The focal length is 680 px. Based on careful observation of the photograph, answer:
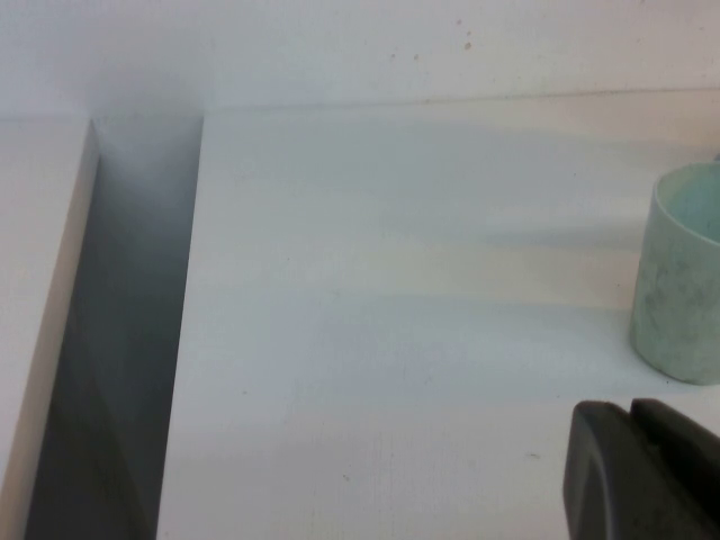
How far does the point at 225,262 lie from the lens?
430 mm

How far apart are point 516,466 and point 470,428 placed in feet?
0.092

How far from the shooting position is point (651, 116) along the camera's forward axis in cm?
59.0

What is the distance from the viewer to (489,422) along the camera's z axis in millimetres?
326

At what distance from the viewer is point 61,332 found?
1.392 feet

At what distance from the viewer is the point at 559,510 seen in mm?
289

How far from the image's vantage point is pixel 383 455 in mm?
312

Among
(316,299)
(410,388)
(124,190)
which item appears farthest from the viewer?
(124,190)

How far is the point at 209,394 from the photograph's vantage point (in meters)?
0.340

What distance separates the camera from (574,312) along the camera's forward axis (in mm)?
390

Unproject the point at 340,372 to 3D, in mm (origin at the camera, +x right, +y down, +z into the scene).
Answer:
(-8, 49, 352)

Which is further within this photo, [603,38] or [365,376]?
[603,38]

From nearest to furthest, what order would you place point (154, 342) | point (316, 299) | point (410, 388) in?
point (410, 388), point (316, 299), point (154, 342)

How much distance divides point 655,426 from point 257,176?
0.450 metres

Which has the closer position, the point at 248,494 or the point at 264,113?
the point at 248,494

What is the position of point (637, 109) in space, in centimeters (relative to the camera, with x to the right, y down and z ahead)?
(24.7, -14.9, 60.1)

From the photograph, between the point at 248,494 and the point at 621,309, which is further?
the point at 621,309

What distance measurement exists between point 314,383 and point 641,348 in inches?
6.57

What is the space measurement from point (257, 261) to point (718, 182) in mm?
261

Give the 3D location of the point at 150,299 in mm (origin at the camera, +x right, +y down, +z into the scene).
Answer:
(-221, 22, 734)

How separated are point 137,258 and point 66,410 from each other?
237mm

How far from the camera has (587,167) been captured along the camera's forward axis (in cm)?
52.3

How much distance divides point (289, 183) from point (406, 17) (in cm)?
19.1
